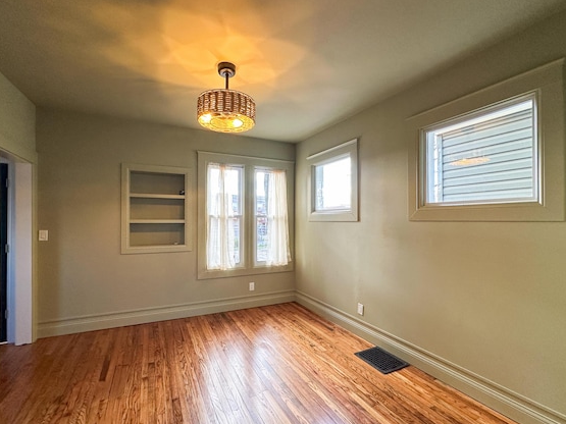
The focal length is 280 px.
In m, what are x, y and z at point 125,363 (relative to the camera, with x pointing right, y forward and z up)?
(-1.51, 2.60, -1.46)

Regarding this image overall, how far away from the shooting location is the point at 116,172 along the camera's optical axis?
3.56m

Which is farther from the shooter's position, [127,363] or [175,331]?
[175,331]

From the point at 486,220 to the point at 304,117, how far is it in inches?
91.2

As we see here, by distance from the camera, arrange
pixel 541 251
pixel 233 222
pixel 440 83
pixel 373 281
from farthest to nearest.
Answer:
pixel 233 222 → pixel 373 281 → pixel 440 83 → pixel 541 251

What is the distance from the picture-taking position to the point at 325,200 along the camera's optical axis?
4.09 metres

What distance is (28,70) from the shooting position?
8.08 feet

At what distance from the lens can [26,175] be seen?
120 inches

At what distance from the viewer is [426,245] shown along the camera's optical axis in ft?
8.31

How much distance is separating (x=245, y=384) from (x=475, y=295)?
2.00 meters

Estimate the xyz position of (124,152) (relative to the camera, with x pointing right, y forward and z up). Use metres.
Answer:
(-2.05, 3.61, 0.77)

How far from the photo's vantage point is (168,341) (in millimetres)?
3059

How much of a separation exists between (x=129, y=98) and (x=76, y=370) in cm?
273

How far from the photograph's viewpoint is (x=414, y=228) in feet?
8.70

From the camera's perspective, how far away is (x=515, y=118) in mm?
2037

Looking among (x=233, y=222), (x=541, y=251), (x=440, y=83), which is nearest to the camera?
(x=541, y=251)

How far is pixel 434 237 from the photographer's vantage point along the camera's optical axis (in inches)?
97.1

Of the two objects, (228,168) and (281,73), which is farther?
(228,168)

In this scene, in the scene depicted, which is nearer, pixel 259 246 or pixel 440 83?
pixel 440 83

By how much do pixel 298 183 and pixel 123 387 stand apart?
3413 mm

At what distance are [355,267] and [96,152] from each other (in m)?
3.52

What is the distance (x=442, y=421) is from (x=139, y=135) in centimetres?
429

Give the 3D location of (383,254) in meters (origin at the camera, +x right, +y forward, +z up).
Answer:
(1.09, 2.98, -0.46)
